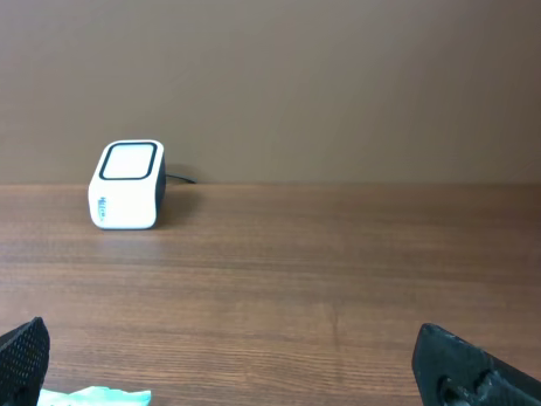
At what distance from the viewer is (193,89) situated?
1.861 feet

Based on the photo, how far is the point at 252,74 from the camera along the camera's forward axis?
0.561m

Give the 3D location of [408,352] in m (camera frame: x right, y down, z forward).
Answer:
(0.114, 0.125, 0.329)

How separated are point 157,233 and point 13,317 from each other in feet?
0.631

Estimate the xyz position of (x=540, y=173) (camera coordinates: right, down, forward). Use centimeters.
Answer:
(42.5, -4.6, 64.4)

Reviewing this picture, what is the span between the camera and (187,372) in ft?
0.985

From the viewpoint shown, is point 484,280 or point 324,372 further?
point 484,280

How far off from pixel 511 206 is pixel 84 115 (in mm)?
657

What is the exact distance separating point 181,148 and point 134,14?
20.5cm

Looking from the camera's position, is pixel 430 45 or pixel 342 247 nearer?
pixel 342 247

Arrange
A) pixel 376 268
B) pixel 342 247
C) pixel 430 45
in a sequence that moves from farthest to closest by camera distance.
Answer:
pixel 430 45 > pixel 342 247 > pixel 376 268

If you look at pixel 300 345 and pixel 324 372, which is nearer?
pixel 324 372

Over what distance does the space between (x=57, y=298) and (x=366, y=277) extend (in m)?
0.326

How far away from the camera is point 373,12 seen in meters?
0.528

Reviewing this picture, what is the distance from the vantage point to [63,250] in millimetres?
449

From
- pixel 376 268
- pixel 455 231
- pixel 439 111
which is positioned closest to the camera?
pixel 376 268

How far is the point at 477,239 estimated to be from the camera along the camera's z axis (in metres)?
0.494

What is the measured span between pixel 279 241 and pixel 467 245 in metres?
0.226

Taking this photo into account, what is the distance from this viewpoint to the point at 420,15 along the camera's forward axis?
533 mm

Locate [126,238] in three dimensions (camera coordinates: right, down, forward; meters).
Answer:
(-0.188, 0.046, 0.478)

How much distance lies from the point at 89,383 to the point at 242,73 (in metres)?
0.444

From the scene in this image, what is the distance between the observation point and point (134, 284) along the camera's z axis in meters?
0.396

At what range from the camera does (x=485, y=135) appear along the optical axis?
2.010ft
